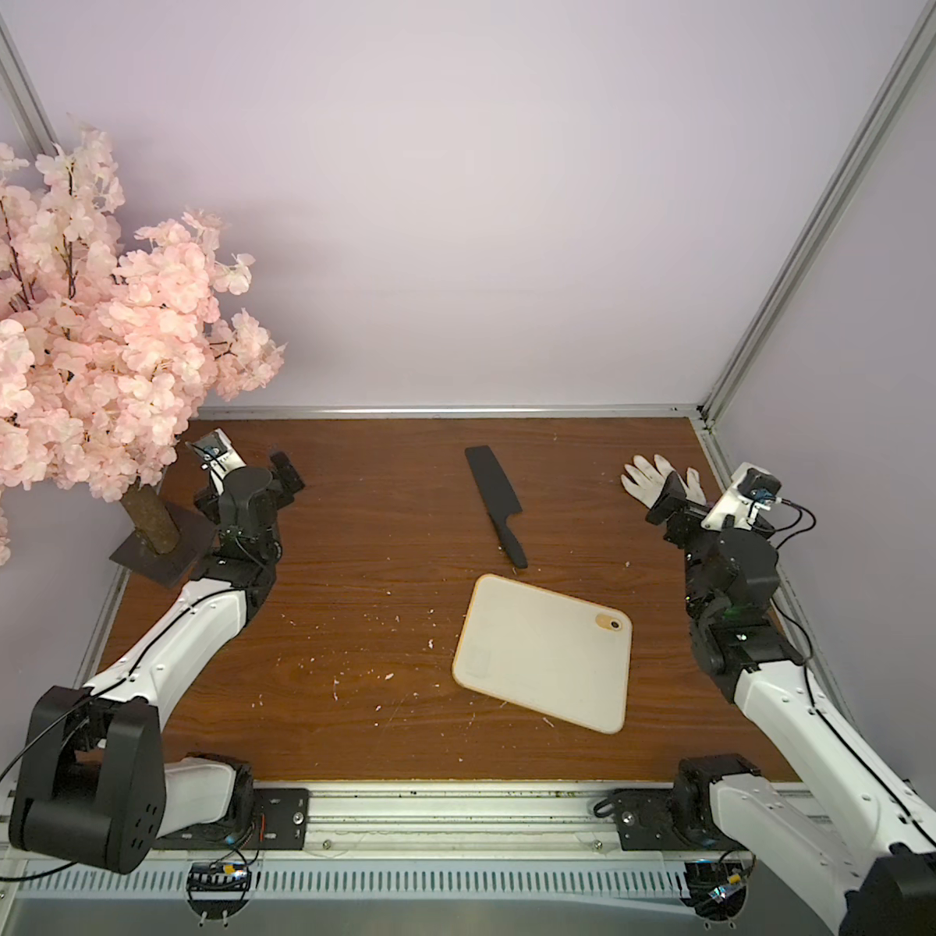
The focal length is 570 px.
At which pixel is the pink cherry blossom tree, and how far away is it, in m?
(125, 333), 0.652 m
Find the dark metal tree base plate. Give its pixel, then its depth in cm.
(135, 554), 102.4 cm
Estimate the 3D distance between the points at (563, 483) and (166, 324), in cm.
76.2
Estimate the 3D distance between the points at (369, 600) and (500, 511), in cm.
30.4
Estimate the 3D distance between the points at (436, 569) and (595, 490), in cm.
36.7
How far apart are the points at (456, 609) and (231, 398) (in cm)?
49.3
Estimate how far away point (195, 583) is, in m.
0.60
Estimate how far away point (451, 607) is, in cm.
95.1
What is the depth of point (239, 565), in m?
0.64
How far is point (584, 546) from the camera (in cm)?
103.2
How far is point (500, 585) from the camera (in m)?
0.97
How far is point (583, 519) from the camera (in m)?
1.04
